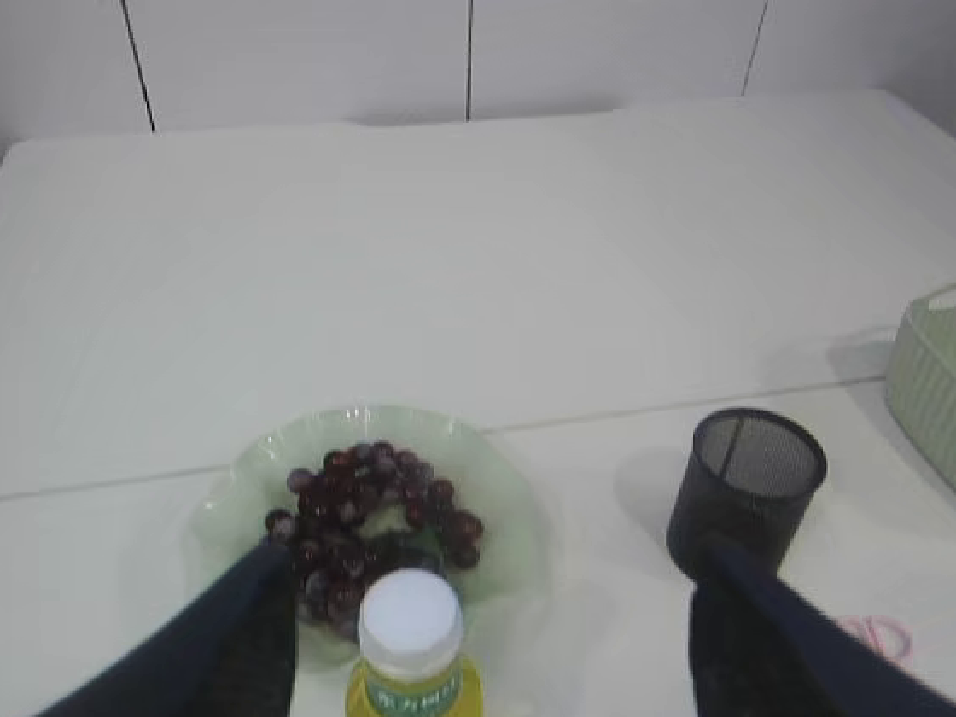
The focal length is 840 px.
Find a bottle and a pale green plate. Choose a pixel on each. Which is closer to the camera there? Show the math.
Bottle: pixel (413, 692), depth ≈ 33.2 cm
Pale green plate: pixel (227, 521), depth ≈ 54.7 cm
Depths: 33.2 < 54.7
Closer to the camera: bottle
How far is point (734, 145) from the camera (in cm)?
106.3
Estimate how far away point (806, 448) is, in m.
0.55
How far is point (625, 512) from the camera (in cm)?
62.1
